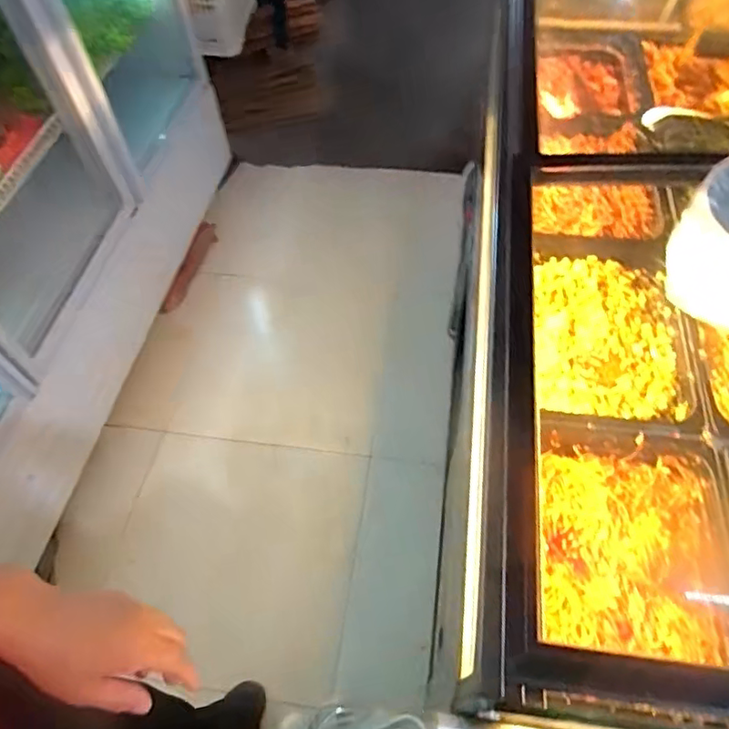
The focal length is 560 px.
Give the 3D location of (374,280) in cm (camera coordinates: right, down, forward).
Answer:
(3.5, -30.7, 207.5)

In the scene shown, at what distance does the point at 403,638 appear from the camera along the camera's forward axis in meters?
1.201

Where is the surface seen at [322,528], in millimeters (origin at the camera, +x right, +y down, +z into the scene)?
(-106, 413, 1389)

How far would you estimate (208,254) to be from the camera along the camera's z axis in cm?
203.2

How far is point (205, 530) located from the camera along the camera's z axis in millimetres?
1415

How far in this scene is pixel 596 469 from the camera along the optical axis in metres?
0.721

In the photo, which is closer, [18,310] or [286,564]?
[286,564]

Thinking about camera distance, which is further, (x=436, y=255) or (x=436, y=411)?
(x=436, y=255)

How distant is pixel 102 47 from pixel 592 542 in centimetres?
169.1

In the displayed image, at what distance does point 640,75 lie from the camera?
3.746 ft

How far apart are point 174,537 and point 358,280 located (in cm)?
111.9

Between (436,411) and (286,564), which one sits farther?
(436,411)

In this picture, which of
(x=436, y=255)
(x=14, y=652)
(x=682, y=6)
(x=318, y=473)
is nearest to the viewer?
(x=14, y=652)

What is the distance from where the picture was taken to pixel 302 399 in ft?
6.278

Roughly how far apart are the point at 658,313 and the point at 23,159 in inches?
54.79

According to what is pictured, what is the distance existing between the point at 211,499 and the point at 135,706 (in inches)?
42.17

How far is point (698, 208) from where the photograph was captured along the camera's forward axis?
0.591 meters

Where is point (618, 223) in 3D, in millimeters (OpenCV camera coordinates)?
(423, -232, 934)

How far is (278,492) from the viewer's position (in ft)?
4.734

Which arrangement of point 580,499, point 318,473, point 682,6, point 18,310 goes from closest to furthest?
point 580,499
point 682,6
point 318,473
point 18,310

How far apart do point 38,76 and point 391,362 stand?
4.183ft

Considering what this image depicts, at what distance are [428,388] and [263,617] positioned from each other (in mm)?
901

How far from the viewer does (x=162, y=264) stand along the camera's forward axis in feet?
5.819
